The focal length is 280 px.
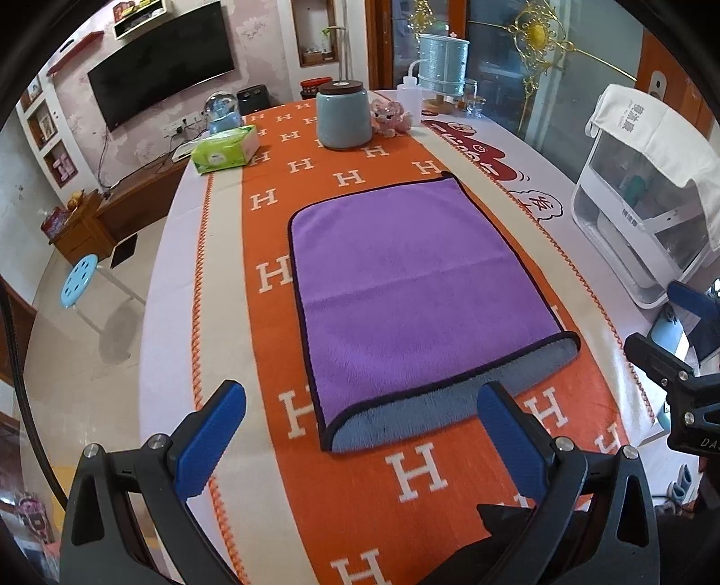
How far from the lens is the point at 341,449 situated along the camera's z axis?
0.212 metres

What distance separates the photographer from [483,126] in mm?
601

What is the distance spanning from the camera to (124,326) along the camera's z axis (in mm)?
1217

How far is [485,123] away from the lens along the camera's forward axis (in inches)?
24.25

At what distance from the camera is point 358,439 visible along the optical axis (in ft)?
0.710

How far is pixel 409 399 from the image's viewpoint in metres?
0.232

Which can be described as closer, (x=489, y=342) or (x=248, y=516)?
(x=248, y=516)

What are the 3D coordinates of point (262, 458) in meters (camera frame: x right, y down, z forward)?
(-0.091, 0.144, 0.221)

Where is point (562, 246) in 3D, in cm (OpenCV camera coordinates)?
(32.5, -9.3, 34.6)

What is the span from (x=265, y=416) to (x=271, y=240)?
0.238m

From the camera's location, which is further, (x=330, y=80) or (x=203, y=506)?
(x=330, y=80)

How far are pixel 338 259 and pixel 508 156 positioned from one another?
494 millimetres

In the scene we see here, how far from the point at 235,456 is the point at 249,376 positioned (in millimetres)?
86

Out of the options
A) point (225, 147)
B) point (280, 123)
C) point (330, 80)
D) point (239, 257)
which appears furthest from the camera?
point (330, 80)

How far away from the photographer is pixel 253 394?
25.5 centimetres

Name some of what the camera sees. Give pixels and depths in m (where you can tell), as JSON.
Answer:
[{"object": "green tissue box", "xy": [226, 148], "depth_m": 0.461}, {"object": "squeeze bottle", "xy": [408, 93], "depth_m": 0.499}, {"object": "blue-grey jar", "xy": [342, 117], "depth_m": 0.442}, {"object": "purple towel", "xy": [414, 279], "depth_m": 0.315}, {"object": "pink toy", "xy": [390, 117], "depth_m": 0.503}, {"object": "blue stool", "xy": [80, 279]}]

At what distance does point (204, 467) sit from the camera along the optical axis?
70mm

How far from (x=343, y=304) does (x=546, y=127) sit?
877 millimetres
